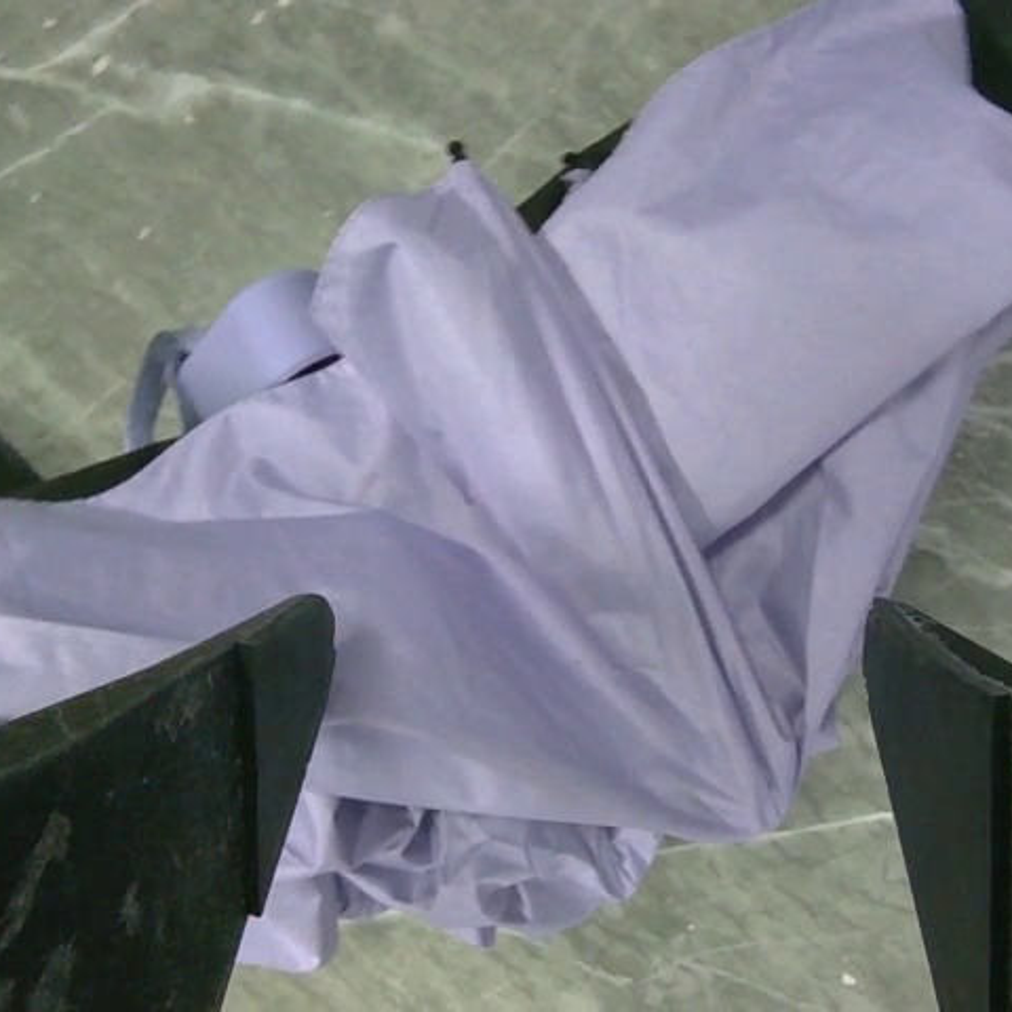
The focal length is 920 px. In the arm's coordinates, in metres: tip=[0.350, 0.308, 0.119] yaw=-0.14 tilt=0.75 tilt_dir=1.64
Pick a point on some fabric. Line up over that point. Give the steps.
Fabric: pixel (608, 466)
Where the gripper would land: (625, 583)
Offset right in the picture ≈ -0.004 m
Offset up in the picture ≈ 0.022 m
Picture right, in the arm's axes = (cos(yaw), sin(yaw)) = (cos(-0.14), sin(-0.14)) = (0.990, -0.140)
Picture up, in the arm's axes = (-sin(yaw), cos(yaw)) = (0.140, 0.990)
Move = offset right × picture right + offset up × picture up = -0.004 × (0.990, -0.140) + 0.022 × (0.140, 0.990) = (-0.001, 0.022) m
Goal = tip + move = (0.350, 0.308) + (-0.001, 0.022) = (0.349, 0.330) m
Distance to move = √((-0.001)² + 0.022²) = 0.022 m
Already lined up (within 0.02 m)? 0.022 ≥ 0.02, so no
